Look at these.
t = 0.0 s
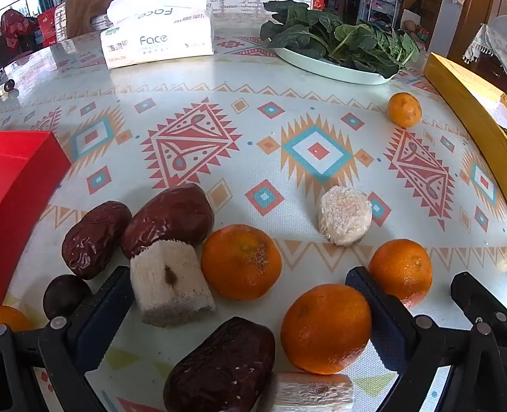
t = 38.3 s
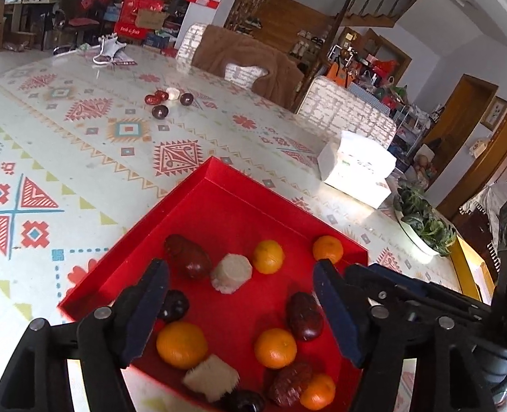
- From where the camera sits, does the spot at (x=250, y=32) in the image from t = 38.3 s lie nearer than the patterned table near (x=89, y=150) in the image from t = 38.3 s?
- nope
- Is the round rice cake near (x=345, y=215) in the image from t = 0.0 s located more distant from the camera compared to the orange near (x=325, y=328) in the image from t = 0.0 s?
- yep
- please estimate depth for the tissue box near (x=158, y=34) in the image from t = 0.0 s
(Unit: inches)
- 8.6 inches
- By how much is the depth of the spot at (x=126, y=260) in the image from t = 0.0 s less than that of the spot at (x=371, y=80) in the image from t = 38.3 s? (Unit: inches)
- 97.4 inches
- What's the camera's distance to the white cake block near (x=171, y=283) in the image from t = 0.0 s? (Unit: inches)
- 3.2 inches
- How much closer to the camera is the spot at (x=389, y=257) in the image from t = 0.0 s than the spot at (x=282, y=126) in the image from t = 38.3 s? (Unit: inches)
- 18.3 inches
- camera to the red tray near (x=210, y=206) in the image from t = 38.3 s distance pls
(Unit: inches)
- 11.0 inches
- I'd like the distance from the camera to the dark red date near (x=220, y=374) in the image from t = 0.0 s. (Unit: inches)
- 2.7 inches
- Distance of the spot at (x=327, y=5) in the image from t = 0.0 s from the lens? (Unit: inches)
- 86.0 inches
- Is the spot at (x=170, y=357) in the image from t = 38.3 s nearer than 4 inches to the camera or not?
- nope
